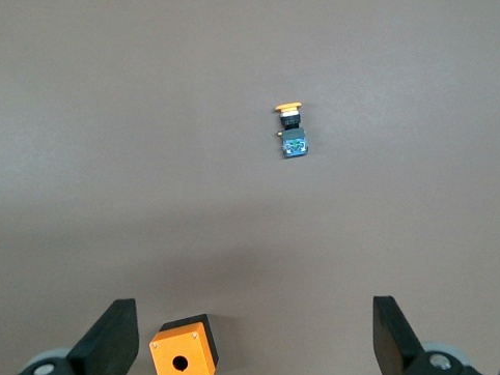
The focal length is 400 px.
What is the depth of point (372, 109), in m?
0.603
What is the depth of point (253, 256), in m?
0.615
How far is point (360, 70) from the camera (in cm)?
60.1
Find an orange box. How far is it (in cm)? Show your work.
Pixel: (183, 349)
Edge pixels: (154, 362), (214, 347)
Span in pixels = sqrt((214 - 154)^2 + (362 - 347)^2) = 62 px
Actual span ≈ 8.6 cm
Distance = focal length * actual span / span in pixels = 400 * 8.6 / 62 = 55.5 cm
